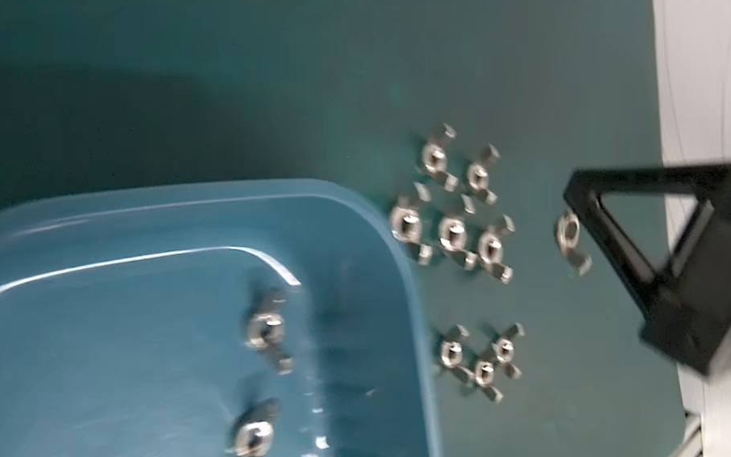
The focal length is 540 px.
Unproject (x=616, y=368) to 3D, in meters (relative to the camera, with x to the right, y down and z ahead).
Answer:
(0.222, 0.115, 0.446)

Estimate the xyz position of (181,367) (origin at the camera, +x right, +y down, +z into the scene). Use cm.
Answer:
(-6.9, 5.1, 21.2)

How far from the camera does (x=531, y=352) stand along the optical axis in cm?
36.4

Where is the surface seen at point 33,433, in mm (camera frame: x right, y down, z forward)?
(-106, 63, 181)

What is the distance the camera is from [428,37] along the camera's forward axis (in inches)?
12.67

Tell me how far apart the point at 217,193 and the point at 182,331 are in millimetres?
74

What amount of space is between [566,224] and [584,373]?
11.4 cm

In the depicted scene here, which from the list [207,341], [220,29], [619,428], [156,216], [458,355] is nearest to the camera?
[156,216]

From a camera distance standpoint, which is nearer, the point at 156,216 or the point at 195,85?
the point at 156,216

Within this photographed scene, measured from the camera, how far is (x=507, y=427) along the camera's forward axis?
34.2cm

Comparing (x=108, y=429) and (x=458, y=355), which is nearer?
(x=108, y=429)

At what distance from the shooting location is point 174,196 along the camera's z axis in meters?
0.155

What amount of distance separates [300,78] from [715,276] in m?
0.190

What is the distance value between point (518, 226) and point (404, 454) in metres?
0.188

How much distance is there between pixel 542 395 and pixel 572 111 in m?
0.208

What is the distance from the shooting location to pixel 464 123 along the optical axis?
0.336m

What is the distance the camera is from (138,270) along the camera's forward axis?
20.6 cm

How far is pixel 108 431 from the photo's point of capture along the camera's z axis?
194 millimetres

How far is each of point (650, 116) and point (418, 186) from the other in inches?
13.74

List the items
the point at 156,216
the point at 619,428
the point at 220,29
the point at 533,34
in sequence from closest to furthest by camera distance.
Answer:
the point at 156,216 < the point at 220,29 < the point at 533,34 < the point at 619,428

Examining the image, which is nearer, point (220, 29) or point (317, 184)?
point (317, 184)

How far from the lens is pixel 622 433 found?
17.65 inches

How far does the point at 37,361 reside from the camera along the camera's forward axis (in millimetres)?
184
